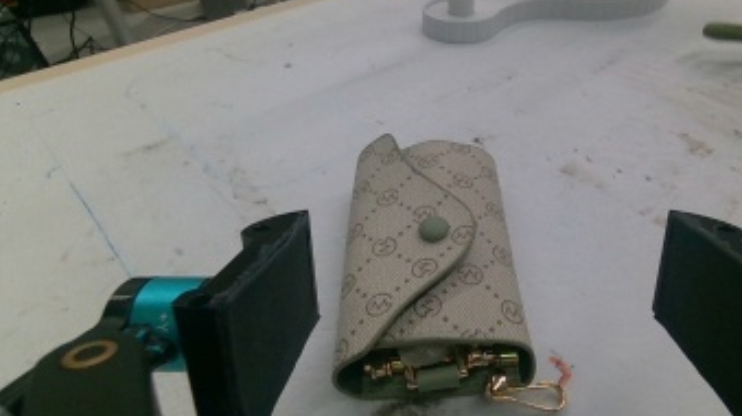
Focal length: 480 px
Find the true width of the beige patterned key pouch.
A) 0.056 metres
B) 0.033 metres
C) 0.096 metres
A

